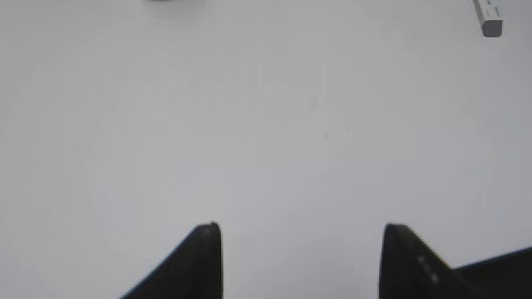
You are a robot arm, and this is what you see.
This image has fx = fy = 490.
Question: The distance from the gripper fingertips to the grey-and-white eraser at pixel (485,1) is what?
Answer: About 0.385 m.

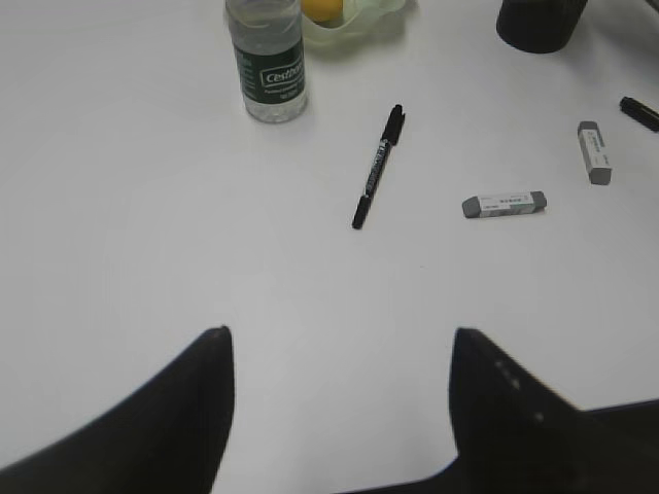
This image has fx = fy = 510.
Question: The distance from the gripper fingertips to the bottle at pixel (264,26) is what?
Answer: About 0.330 m.

